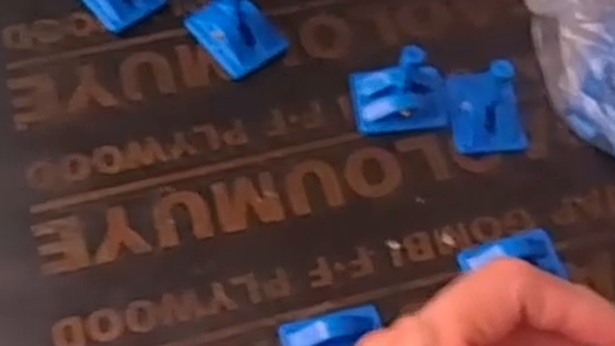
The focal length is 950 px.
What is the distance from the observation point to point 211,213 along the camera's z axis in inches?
17.52

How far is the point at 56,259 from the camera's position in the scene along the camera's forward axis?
0.431 metres

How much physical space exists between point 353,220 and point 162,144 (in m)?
0.101

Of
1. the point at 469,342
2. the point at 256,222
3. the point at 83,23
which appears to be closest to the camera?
the point at 469,342

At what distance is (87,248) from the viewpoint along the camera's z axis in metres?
0.434

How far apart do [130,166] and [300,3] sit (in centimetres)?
12.9

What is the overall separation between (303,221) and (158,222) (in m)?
0.068

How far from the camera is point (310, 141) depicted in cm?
46.8

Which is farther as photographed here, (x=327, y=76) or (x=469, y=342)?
(x=327, y=76)

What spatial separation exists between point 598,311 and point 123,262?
0.698 ft

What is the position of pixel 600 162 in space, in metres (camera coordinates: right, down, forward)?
(0.144, -0.005, 0.466)

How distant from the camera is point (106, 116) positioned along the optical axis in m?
0.466

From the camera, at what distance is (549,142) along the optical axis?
47.1 cm

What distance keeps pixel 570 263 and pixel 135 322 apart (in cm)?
20.3

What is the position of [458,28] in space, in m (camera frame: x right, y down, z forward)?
(0.080, -0.076, 0.502)

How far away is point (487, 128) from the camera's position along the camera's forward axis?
468mm

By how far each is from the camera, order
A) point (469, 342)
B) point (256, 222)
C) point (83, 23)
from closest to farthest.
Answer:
point (469, 342)
point (256, 222)
point (83, 23)

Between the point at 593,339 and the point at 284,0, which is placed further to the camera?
the point at 284,0

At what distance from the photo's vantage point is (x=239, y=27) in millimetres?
481

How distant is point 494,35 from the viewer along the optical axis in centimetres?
49.7

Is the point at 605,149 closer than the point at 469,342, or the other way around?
the point at 469,342

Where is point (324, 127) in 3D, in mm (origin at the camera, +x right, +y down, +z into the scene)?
(8, -23, 472)

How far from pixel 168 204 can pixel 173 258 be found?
27 mm
